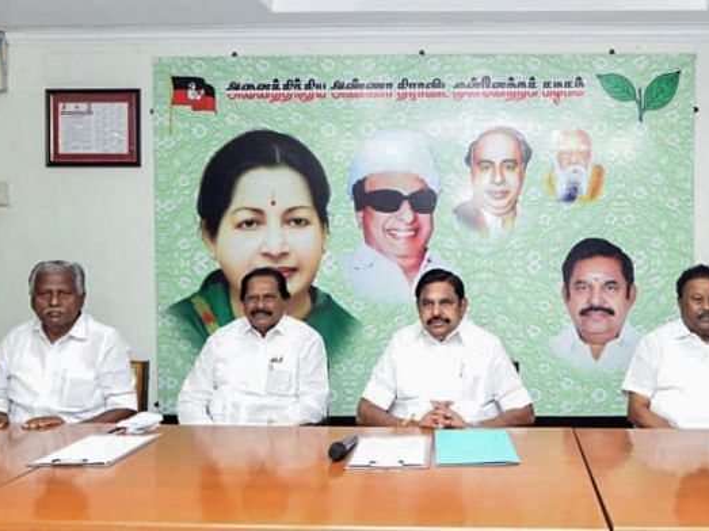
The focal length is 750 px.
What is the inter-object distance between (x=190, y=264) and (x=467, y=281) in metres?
1.45

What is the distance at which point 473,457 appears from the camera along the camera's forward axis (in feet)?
6.60

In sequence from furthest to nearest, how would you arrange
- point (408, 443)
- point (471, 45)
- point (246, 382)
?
point (471, 45), point (246, 382), point (408, 443)

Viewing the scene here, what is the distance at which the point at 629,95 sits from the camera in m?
3.73

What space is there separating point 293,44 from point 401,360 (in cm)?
182

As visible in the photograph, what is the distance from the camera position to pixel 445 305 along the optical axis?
302 centimetres

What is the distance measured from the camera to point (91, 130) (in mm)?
4016

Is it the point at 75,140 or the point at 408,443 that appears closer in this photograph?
the point at 408,443

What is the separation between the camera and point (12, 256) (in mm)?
4100

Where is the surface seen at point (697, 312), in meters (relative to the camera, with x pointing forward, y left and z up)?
(2.94, -1.38, -0.19)

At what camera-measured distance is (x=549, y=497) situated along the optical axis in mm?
1682

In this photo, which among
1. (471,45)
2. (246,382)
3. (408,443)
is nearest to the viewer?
(408,443)

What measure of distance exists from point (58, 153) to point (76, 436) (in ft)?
6.99

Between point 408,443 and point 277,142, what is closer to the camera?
point 408,443

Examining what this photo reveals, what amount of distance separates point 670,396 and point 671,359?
15 cm

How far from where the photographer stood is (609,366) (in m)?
3.79

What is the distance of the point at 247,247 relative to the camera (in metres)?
3.94

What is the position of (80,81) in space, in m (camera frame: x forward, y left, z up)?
(4.02, 1.44, 0.97)

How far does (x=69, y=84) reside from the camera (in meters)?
4.03

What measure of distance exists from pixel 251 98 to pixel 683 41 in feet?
7.29

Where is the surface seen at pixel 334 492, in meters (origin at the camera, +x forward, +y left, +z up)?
(1.76, 0.05, -0.53)

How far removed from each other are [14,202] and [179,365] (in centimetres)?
124
